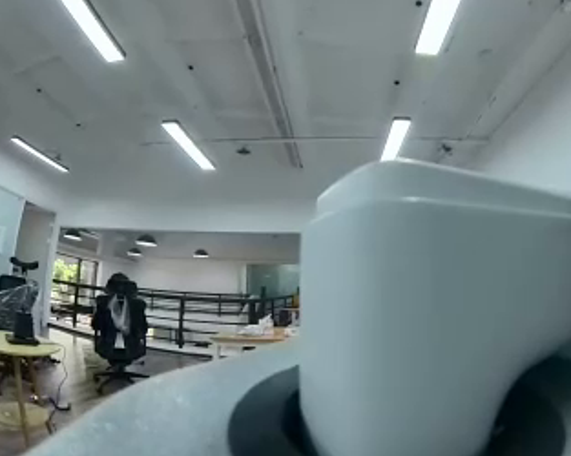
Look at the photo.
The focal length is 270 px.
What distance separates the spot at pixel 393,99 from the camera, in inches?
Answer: About 113 inches from the camera.
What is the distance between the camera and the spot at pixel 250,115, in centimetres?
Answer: The depth is 386 centimetres.
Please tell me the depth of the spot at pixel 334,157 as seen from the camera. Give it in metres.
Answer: Approximately 4.52 metres.
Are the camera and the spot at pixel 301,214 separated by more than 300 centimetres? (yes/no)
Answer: Yes
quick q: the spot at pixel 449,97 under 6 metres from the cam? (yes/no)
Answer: Yes
